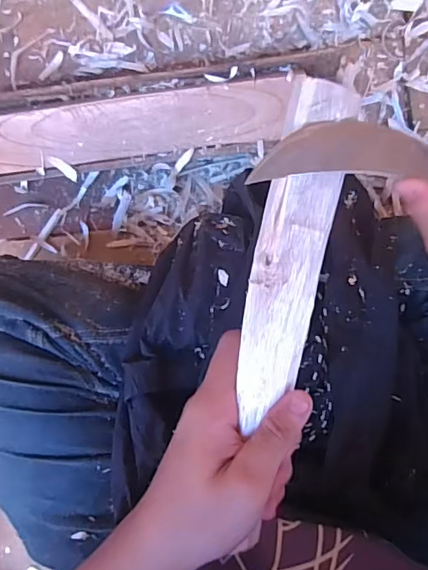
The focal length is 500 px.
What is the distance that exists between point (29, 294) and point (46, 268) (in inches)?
1.55

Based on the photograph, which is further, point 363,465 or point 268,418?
point 363,465

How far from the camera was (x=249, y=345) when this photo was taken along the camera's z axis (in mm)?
257

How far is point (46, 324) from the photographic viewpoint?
385mm

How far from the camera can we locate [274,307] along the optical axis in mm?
249

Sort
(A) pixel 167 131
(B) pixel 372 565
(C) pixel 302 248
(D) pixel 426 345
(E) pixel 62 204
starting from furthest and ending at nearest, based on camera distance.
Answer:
(E) pixel 62 204 > (A) pixel 167 131 > (D) pixel 426 345 > (B) pixel 372 565 > (C) pixel 302 248

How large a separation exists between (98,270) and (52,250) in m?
0.177

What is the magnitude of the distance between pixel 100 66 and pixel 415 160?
0.442 m

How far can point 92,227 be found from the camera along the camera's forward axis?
0.595 meters

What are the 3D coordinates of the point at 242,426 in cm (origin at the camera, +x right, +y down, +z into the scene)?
(1.5, 7.5, 26.3)

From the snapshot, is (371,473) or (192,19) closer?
(371,473)

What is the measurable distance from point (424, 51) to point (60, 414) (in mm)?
516

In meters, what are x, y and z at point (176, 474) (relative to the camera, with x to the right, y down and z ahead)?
(-0.019, 0.100, 0.259)

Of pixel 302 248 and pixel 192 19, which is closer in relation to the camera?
pixel 302 248

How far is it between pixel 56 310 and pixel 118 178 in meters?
0.243

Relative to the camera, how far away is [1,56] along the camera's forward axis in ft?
1.969

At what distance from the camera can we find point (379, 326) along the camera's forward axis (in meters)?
0.395

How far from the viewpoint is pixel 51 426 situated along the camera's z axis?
38.1cm

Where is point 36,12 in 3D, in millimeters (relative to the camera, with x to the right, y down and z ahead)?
(-199, -304, 591)

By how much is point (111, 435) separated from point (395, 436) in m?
0.219

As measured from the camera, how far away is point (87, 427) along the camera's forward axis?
0.391 meters

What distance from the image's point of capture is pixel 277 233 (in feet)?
0.788

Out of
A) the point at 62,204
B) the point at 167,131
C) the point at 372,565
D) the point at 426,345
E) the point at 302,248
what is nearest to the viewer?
the point at 302,248
